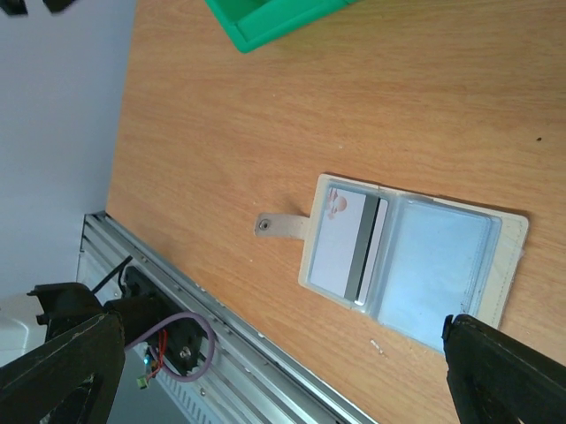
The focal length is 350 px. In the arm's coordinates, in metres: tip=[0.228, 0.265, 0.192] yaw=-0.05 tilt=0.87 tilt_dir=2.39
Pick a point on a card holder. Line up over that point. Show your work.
Card holder: at (409, 260)
Where the gripper would land: (462, 274)
Offset right in the image ≈ -0.034 m
Offset up in the image ≈ 0.007 m
Image right, in the arm's axes = (cos(yaw), sin(yaw)) = (cos(-0.05), sin(-0.05)) = (0.999, -0.050)
Image up, in the arm's axes = (-sin(yaw), cos(yaw)) = (0.050, 0.999)
Move = offset right · image right + offset up · image up = -0.034 · (0.999, -0.050) + 0.007 · (0.050, 0.999) = (-0.034, 0.009) m
Goal = tip + move = (0.228, 0.265) + (-0.034, 0.009) = (0.194, 0.274) m
Distance to move = √((-0.034)² + 0.009²) = 0.035 m
Lined up before moving (within 0.02 m)? 0.035 ≥ 0.02, so no
